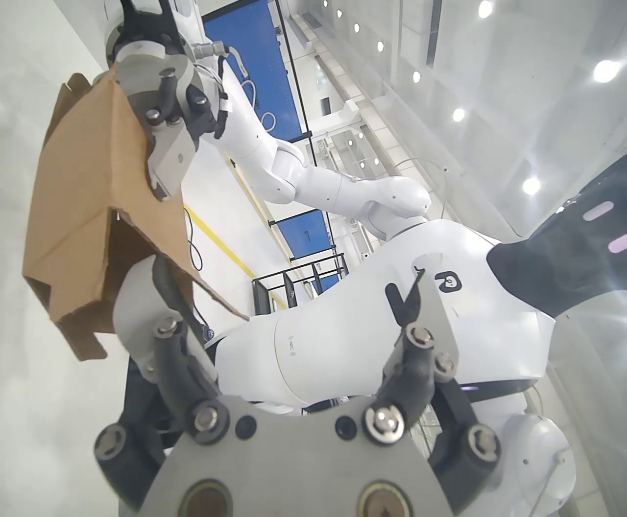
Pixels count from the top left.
> For pixel [374, 39] and pixel [275, 184], whose distance to the camera is larger?
Farther: pixel [374, 39]
> What distance is pixel [102, 152] from the camera at?
9.9 cm, roughly.
> Tell me how far it is between pixel [275, 184] and pixel [408, 366].
Looks like 45.5 cm.
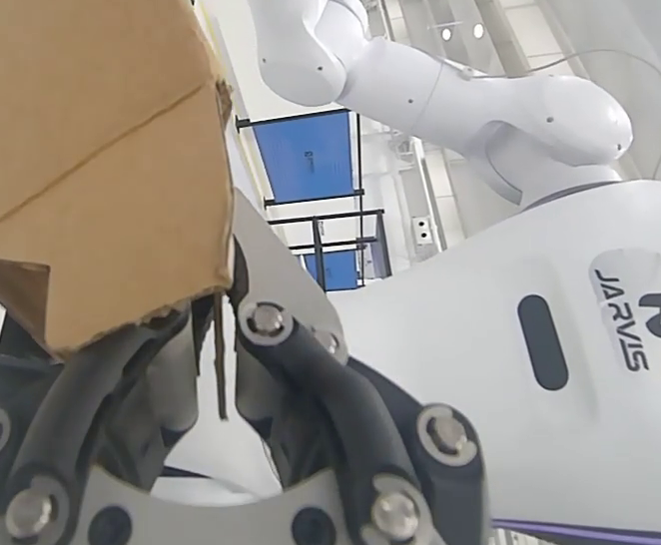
> For pixel [151, 362] and pixel [481, 19], whose distance to the camera is larger?
Farther: pixel [481, 19]
> What distance is pixel [64, 137] from the camera at?
9.1 cm, roughly.
> Tell me how far it is between pixel [151, 362] and pixel [309, 143].
Looks like 421.9 cm.
